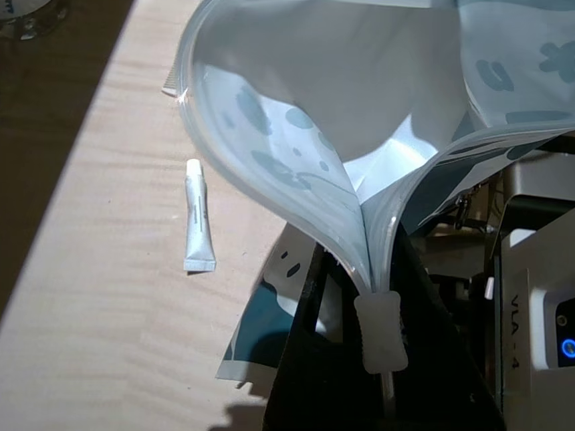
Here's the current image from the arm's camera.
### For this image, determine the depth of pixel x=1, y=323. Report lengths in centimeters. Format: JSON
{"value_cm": 25.9}

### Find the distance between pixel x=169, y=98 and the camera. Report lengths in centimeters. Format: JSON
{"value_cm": 31.6}

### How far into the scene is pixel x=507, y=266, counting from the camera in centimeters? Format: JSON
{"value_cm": 37.7}

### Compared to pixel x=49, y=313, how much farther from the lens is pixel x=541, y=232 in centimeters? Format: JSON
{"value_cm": 6.7}

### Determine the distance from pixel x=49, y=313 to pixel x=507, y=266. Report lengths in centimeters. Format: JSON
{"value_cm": 35.7}

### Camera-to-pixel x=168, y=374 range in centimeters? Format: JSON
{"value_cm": 24.9}

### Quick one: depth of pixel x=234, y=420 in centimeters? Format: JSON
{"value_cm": 24.0}

